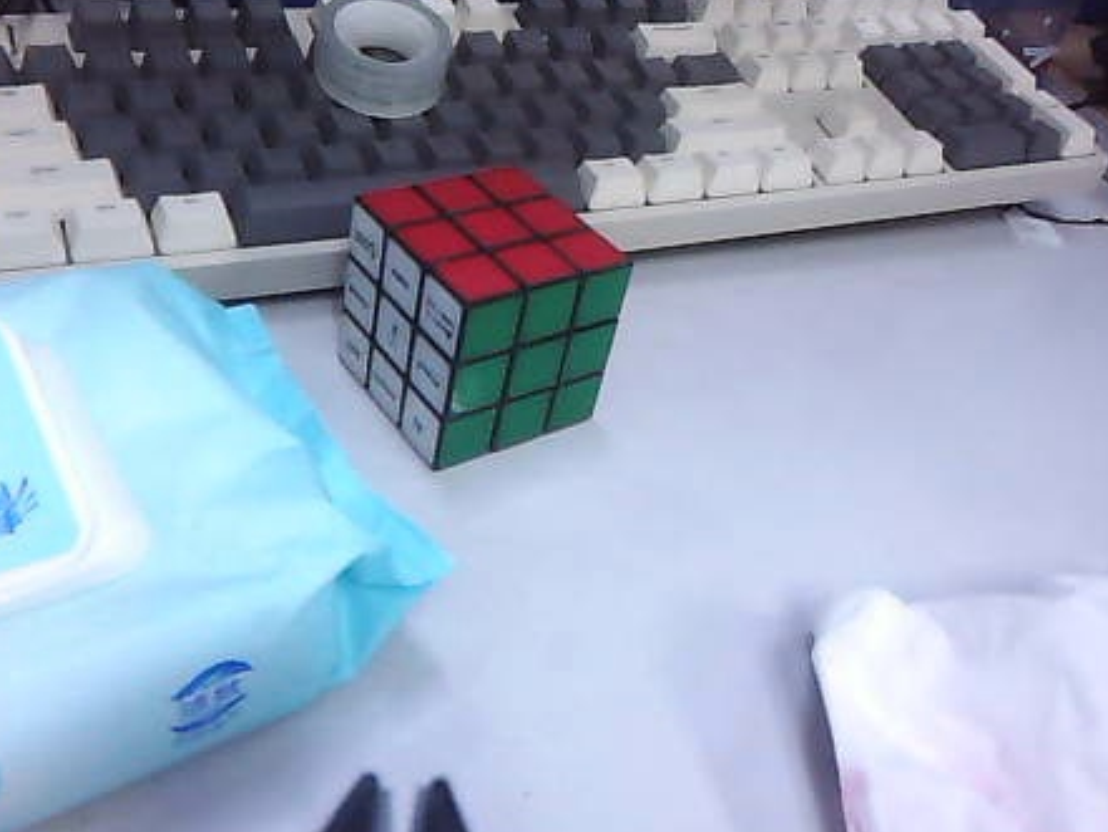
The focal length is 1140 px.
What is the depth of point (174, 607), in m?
0.203
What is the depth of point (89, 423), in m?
0.229
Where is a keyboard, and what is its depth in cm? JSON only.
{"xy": [116, 129], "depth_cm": 36.4}
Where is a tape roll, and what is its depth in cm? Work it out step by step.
Position in the image: (383, 46)
Endpoints: (315, 55), (448, 55)
Span in pixels = 448 − 315 = 133 px
True span ≈ 4.6 cm
Distance from the camera = focal length × true span ÷ span in pixels = 1140 × 4.6 ÷ 133 = 39.4 cm
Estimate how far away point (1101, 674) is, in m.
0.265
